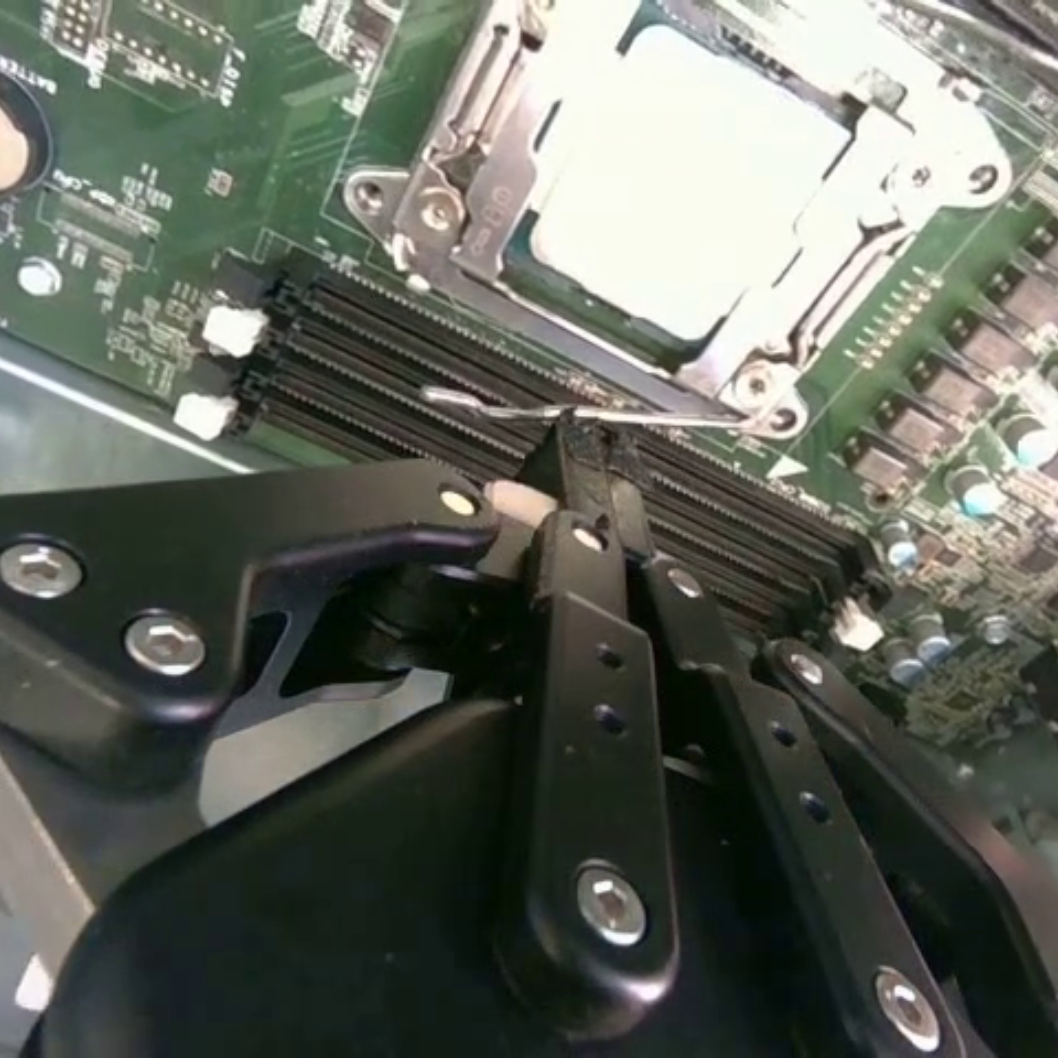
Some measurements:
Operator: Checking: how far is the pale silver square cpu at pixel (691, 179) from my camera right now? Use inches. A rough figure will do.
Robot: 6 inches, roughly.
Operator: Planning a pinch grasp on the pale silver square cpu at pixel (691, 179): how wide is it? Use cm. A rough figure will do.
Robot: That'd be about 4 centimetres.
